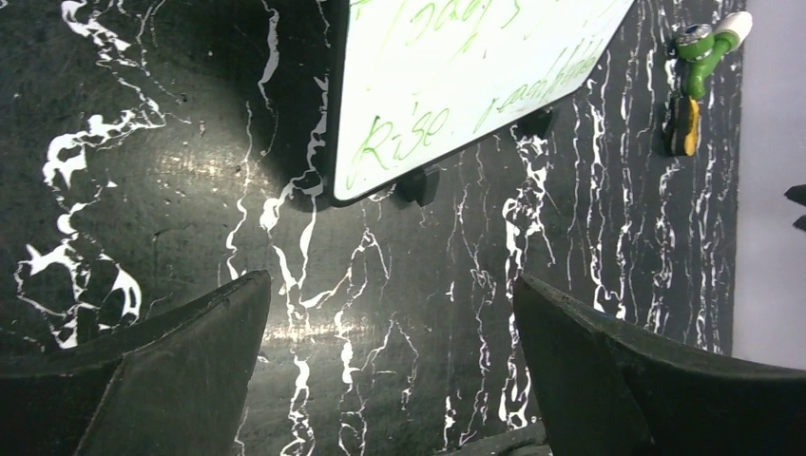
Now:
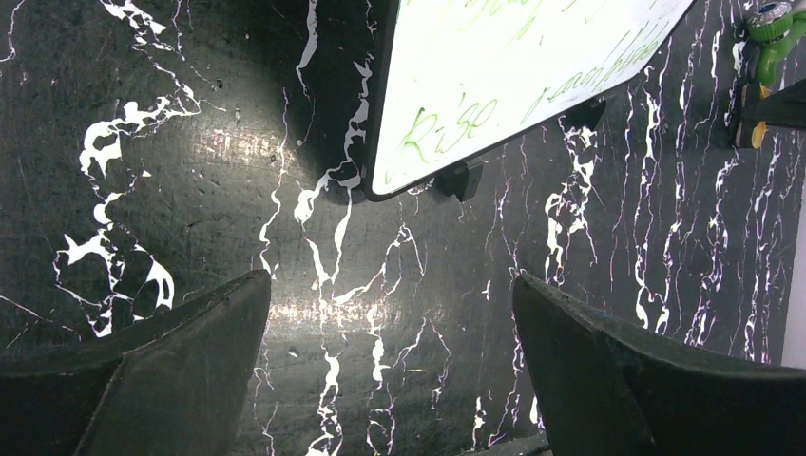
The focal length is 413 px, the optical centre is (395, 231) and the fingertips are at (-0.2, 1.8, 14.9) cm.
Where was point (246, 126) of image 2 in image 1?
[211, 138]
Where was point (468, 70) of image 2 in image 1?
[418, 81]
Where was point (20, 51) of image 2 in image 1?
out of view
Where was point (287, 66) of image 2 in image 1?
[250, 81]
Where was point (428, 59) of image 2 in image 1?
[379, 69]
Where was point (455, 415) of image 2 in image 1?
[426, 415]
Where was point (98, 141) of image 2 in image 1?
[62, 152]
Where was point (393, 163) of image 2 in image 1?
[354, 169]
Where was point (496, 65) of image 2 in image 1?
[445, 76]
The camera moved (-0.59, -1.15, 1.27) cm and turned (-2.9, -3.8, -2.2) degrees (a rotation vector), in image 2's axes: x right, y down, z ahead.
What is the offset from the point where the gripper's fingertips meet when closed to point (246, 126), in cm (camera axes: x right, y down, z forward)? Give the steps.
In image 1: (211, 138)
Lens distortion: small
Without the rotation = (211, 138) rotated by (2.9, 3.8, 2.2) degrees = (245, 112)
Disparity in y = 112 - 126 = -14 px
Pixels from centre = 112 - 231 = -119 px
Depth = (focal length · move down - pixels from centre · move ahead) / disparity = (413 · (-1.15) - (-119) · 1.27) / (-14) = (-474.95 - (-151.13)) / (-14) = -323.82 / (-14) = 23.1 cm
Right of the camera = (x - centre x) · depth / focal length = (246 - 395) · 23.1 / 413 = -8.3 cm
Down from the camera = (y - centre y) · depth / focal length = (126 - 231) · 23.1 / 413 = -5.9 cm
Offset = (right, down, depth) - fingertips = (-8.3, -5.9, 23.1) - (-0.2, 1.8, 14.9) = (-8.1, -7.7, 8.2) cm
Between the fingers? no
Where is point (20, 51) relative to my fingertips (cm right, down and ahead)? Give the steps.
In image 1: out of view, so can't triangulate
Estimated depth ≈ 18.3 cm
Right of the camera ≈ -16.9 cm
Down from the camera ≈ -8.1 cm
Offset = (right, down, depth) - fingertips = (-16.9, -8.1, 18.3) - (-0.2, 1.8, 14.9) = (-16.7, -9.9, 3.4) cm
Between the fingers? no
